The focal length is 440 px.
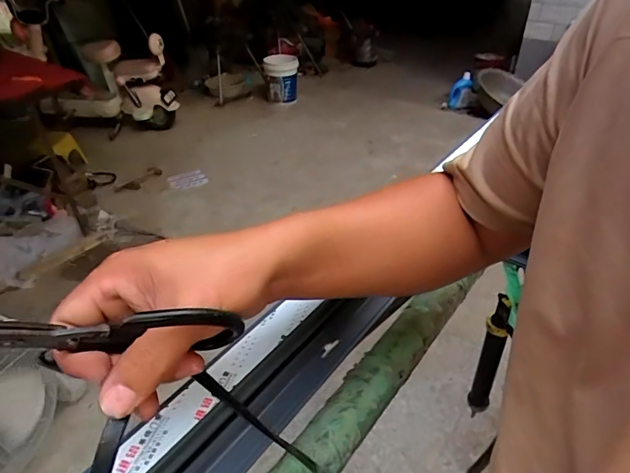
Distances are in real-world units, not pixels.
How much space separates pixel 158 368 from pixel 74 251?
2.55 meters

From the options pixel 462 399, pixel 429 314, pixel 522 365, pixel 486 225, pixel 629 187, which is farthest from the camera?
pixel 462 399

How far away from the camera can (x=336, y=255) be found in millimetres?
344

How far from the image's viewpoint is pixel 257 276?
0.29m

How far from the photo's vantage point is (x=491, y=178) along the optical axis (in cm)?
36.3

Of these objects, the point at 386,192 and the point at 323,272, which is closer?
the point at 323,272

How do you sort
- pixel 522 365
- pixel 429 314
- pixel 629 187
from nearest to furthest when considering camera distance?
pixel 629 187 < pixel 522 365 < pixel 429 314

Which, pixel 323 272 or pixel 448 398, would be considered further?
pixel 448 398

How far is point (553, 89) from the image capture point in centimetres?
30.8

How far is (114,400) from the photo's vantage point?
0.763 feet

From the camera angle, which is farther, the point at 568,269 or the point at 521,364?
the point at 521,364

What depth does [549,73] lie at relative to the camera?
316 mm

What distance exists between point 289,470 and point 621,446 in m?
0.26

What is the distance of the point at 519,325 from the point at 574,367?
59mm

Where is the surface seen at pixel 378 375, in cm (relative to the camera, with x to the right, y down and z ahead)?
(6.6, 14.5, 45.8)

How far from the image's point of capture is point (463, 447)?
1.53 m

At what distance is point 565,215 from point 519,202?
0.06 metres

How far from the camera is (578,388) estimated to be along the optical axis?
0.28m

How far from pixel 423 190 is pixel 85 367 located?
308mm

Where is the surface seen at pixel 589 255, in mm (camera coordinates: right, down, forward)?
(170, 12, 273)

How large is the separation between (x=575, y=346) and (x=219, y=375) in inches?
10.42

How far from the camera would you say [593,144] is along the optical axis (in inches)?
10.66

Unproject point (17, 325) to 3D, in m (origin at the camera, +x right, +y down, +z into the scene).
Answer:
(-0.138, 0.041, 0.204)
